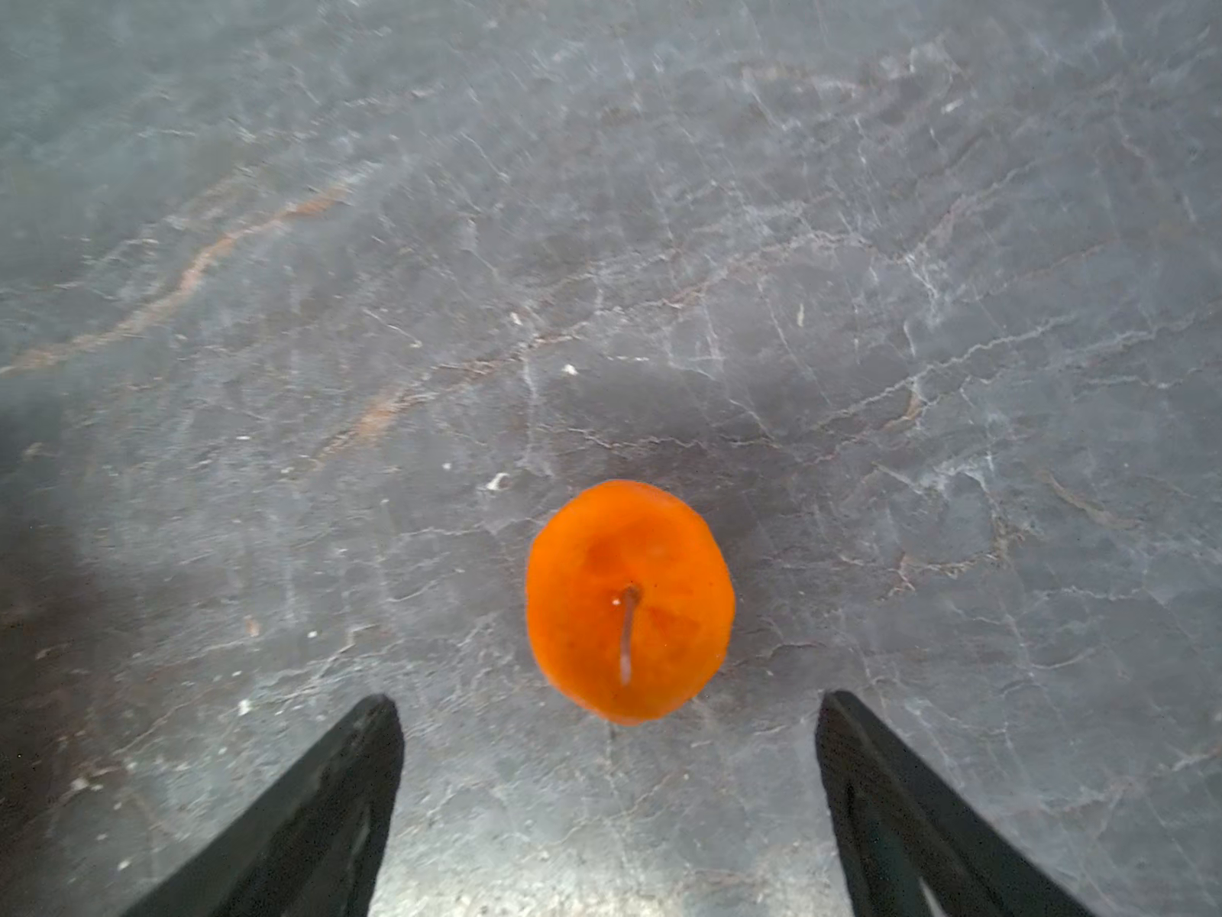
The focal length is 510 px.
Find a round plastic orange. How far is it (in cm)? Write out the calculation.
Pixel: (624, 552)
Endpoints: (532, 649), (721, 554)
Span in pixels = √((721 − 532)² + (649 − 554)²) = 212 px
Real span ≈ 5.6 cm
Distance = focal length × real span / span in pixels = 510 × 5.6 / 212 = 13.5 cm
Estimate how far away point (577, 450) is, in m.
0.185
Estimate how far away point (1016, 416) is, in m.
0.169
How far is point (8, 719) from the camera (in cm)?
18.8
